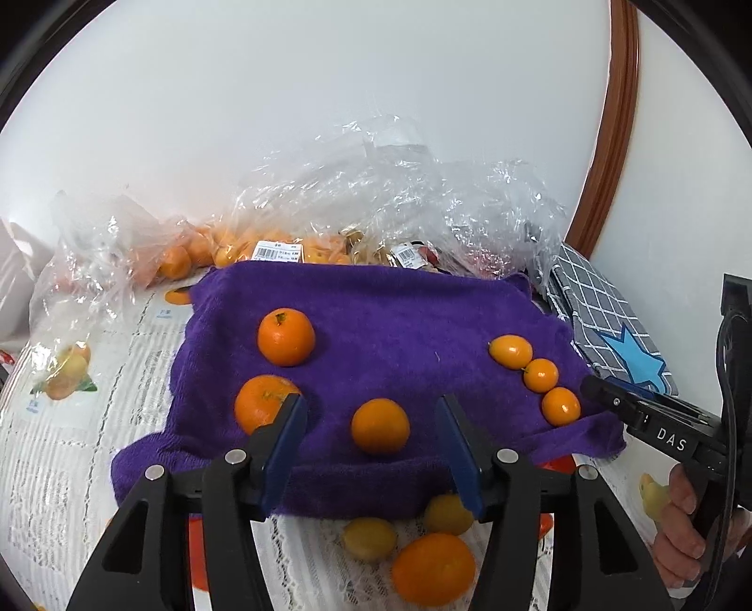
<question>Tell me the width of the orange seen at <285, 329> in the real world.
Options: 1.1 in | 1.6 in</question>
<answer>1.6 in</answer>
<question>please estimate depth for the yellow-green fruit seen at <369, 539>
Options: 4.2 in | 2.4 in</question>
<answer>4.2 in</answer>
